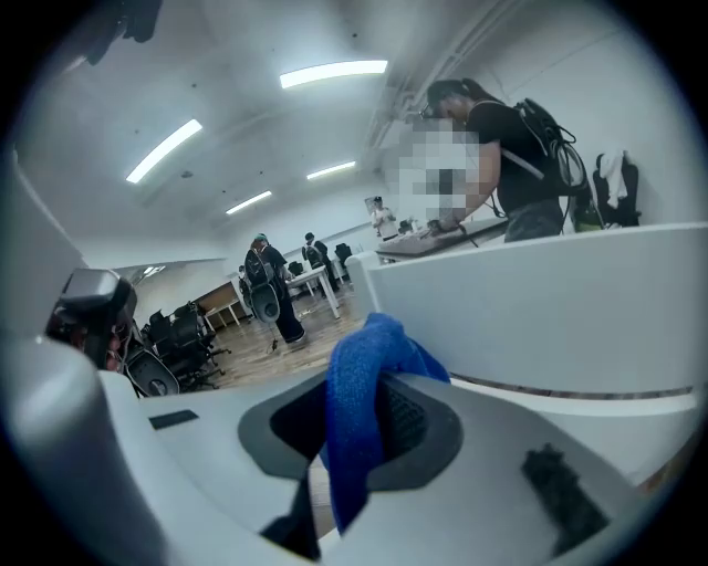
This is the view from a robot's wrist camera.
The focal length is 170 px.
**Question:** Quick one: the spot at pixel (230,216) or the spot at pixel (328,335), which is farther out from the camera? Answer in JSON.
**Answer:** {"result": "spot at pixel (230,216)"}

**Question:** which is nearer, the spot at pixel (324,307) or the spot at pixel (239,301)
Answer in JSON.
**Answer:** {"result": "spot at pixel (324,307)"}

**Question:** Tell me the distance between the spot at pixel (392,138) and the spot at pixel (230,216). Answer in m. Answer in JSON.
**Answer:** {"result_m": 4.99}

